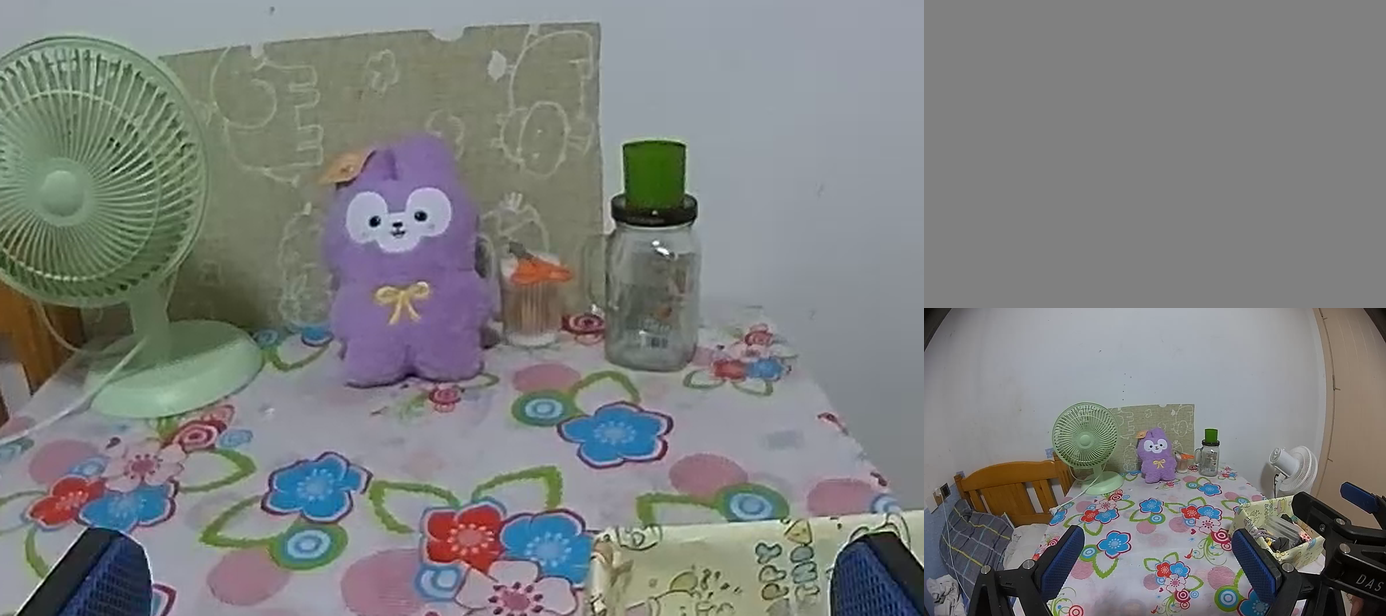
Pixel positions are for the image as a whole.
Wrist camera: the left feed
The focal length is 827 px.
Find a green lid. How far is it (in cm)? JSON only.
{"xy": [654, 174], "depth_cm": 64.2}
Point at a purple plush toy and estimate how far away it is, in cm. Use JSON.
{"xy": [410, 264], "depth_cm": 68.8}
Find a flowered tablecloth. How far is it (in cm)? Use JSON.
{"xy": [308, 566], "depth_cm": 47.8}
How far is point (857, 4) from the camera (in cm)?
71.5
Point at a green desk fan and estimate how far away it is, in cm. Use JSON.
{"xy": [95, 217], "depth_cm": 56.1}
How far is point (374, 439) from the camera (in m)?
0.615
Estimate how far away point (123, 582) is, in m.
0.101
